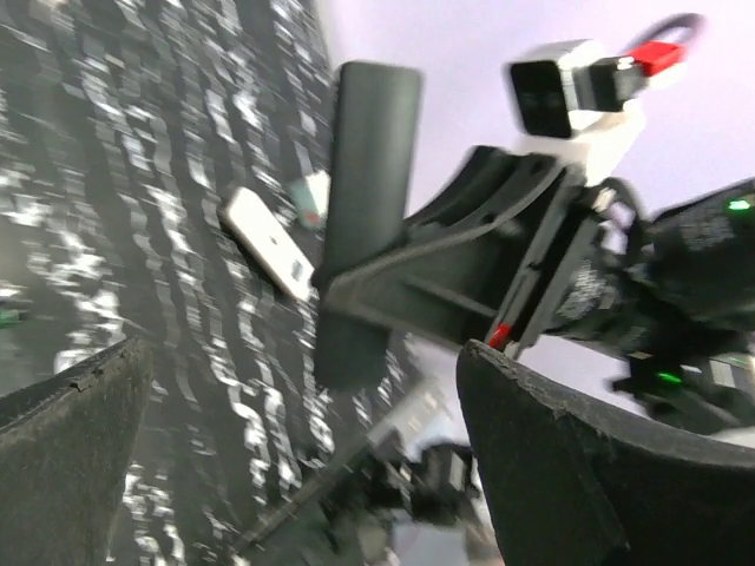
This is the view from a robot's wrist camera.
How far is the white remote control @ (248, 217) laterally from where the fingertips are? (in cm) Use a full sentence. Answer: Measured left/right from the fingertips, the white remote control @ (248, 217) sits 6.1 centimetres left.
Estimate how far from the lens the white remote control @ (248, 217) is. (in cm) Use a full sentence. Answer: From where the picture was taken, the white remote control @ (248, 217) is about 51.9 centimetres away.
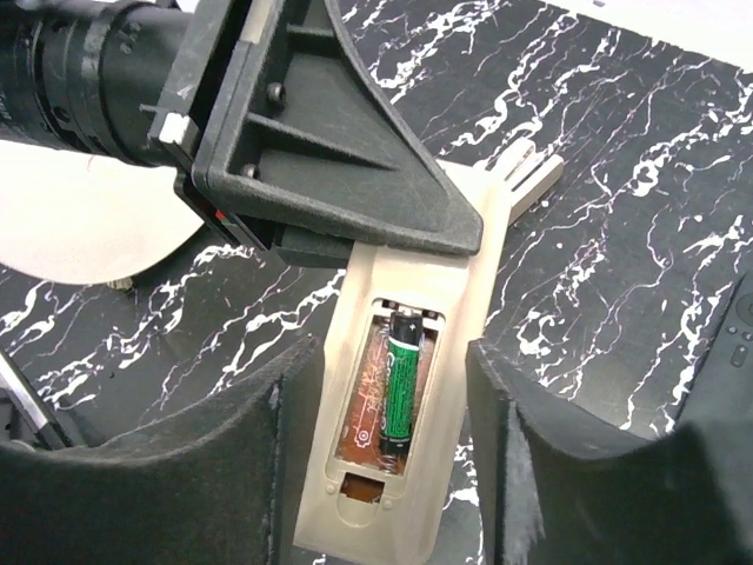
How far is the remote laterally from where the fingertips are? (in cm) Use a full sentence. Answer: Measured left/right from the fingertips, the remote sits 24.4 centimetres right.
Estimate how far from the lens the remote is. (in cm) Use a full sentence. Answer: From where the picture was taken, the remote is about 38.0 centimetres away.
